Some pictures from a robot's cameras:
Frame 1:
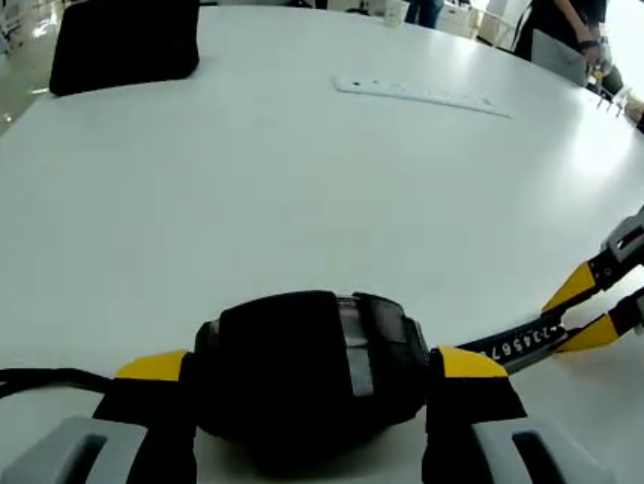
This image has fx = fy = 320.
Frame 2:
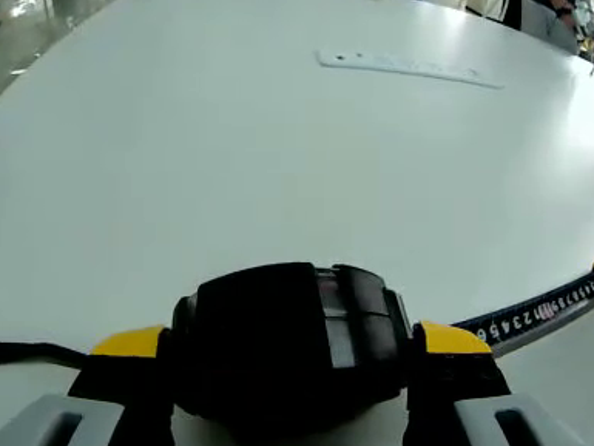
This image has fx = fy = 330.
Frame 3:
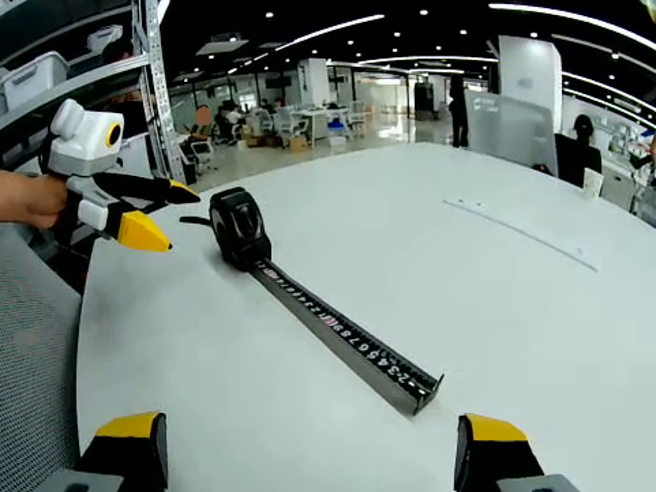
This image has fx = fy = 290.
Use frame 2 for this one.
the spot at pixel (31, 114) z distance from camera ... 266mm
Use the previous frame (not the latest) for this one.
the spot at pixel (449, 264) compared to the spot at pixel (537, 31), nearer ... the spot at pixel (449, 264)
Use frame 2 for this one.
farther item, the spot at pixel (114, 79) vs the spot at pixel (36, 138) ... the spot at pixel (114, 79)
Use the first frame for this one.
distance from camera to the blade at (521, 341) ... 171mm
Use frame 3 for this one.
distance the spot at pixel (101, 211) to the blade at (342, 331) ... 215mm
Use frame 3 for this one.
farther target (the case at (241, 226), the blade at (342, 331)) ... the case
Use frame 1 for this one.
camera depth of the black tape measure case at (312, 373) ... 78mm
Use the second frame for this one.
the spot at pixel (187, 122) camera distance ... 273mm
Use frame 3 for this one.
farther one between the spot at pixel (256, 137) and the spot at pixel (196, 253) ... the spot at pixel (256, 137)
